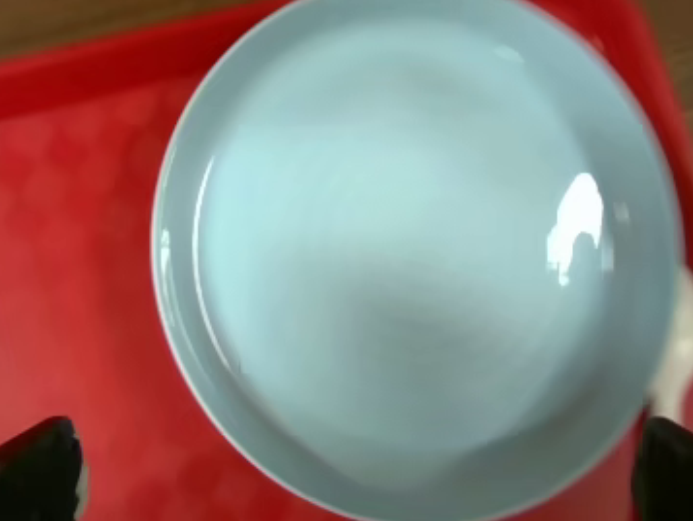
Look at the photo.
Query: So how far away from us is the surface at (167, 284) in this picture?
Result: 199 mm
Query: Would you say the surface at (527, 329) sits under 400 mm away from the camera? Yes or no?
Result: Yes
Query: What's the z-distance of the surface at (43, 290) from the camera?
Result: 207 mm
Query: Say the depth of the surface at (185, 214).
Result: 208 mm
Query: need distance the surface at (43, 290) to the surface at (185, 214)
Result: 51 mm
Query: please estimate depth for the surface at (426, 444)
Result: 223 mm
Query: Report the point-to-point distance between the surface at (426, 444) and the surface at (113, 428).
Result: 105 mm
